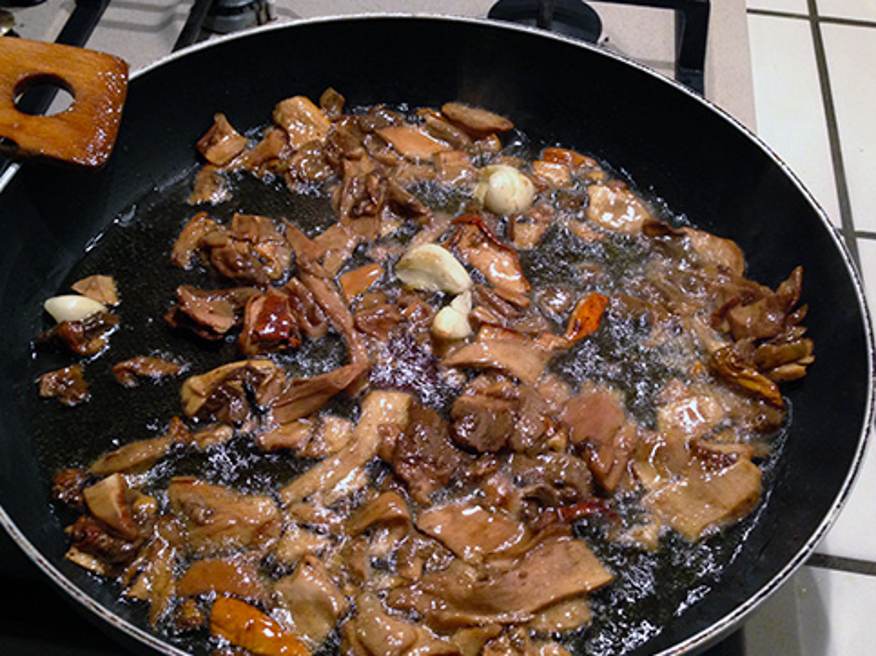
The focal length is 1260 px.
- How long is the garlic clove at (432, 270)? [inches] Digits only.
= 1.1
- How far does the camera sit from the garlic clove at (432, 270)? [inches] Digits only.
= 19.0
- How wide does the hand have to open to take the garlic clove at (432, 270)? [inches] Digits only.
= 0.7
